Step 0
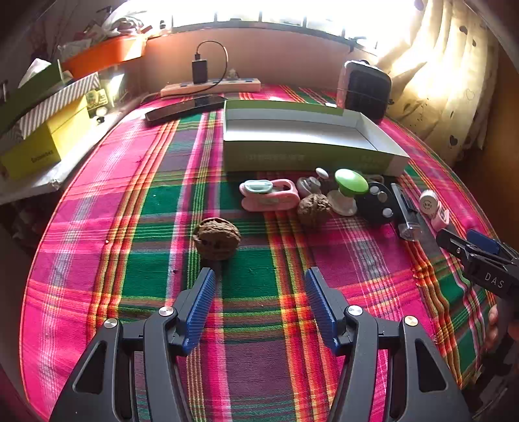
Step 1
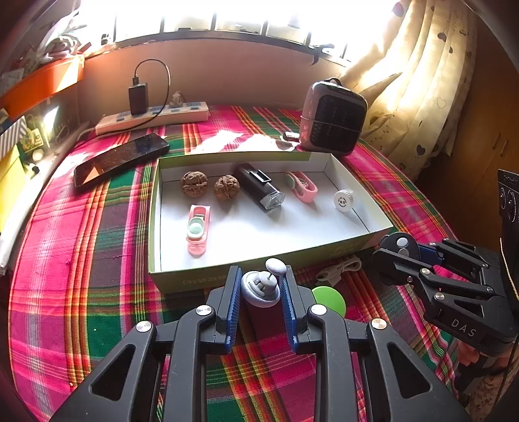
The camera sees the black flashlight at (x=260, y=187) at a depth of 214 mm.
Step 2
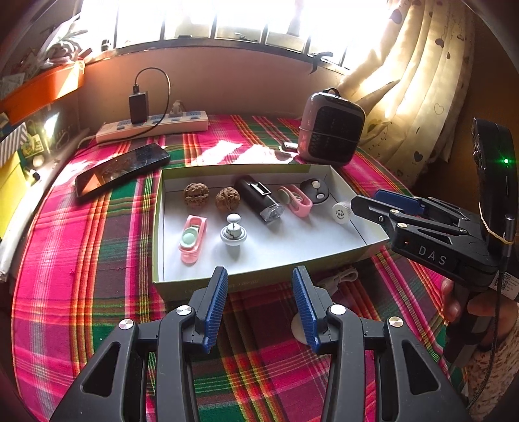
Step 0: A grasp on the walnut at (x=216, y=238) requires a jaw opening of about 30 mm.
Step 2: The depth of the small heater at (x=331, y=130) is 303 mm.
